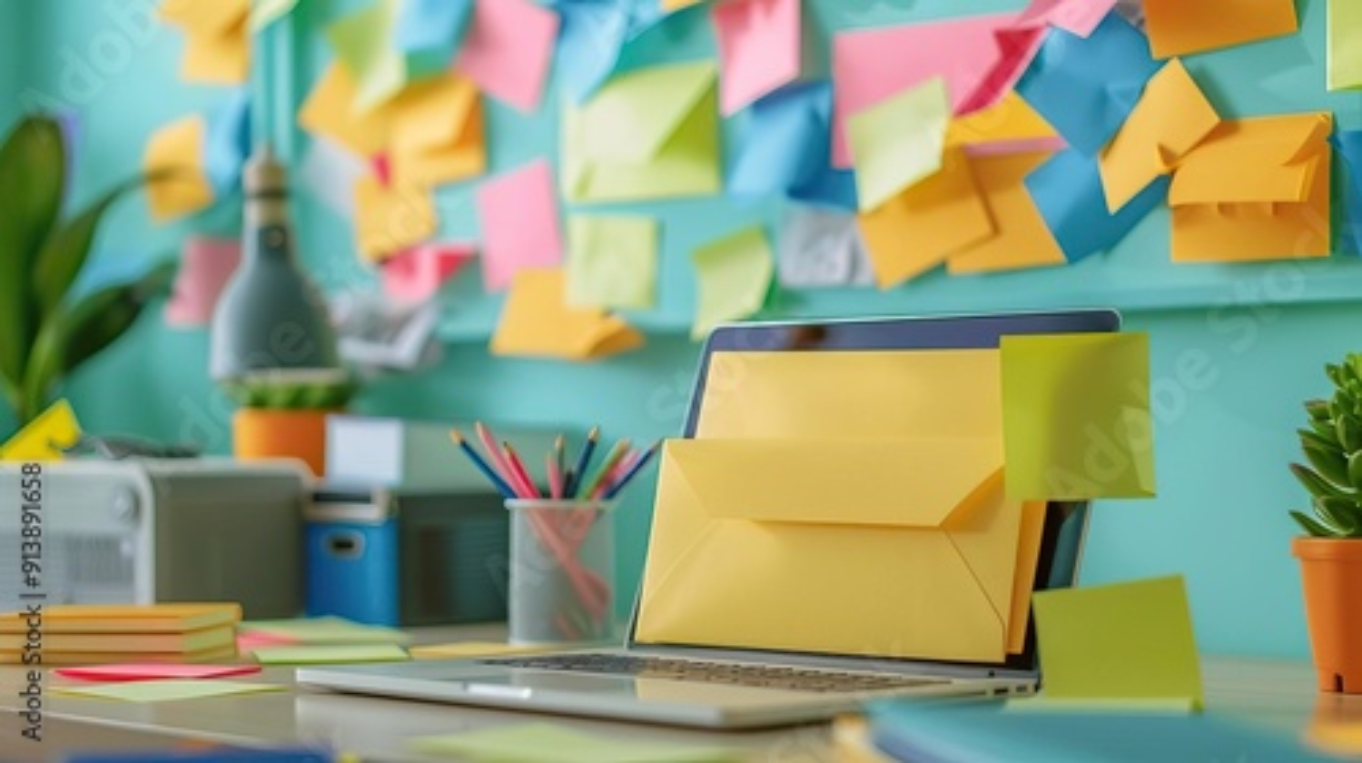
- How far is the yellow envelope at x=834, y=546 located from the yellow sticky note at x=1118, y=644? Answer in metres.
- The distance from the yellow envelope at x=834, y=546 to the yellow sticky note at x=1118, y=644 is 0.22 m.
- How far is point x=616, y=312 located from the pink sticky note at x=924, y=58? Answer in metres.
- The distance from point x=616, y=312 to the pink sticky note at x=924, y=58 is 0.32 m.
- How far is the laptop at x=747, y=606 located from the green sticky note at x=167, y=690? Answer in metres.
- The distance from the laptop at x=747, y=606 to the green sticky note at x=167, y=690 is 0.32 m.
- How far is the laptop keyboard at x=715, y=671 located from point x=303, y=145? Answer in metres.
- The distance from the laptop keyboard at x=715, y=671 to point x=303, y=145 is 0.93 m.
- How far is point x=183, y=151 located from point x=1333, y=450? Answer in metres.
- The distance from point x=183, y=151 to point x=1333, y=450 is 1.24 m.
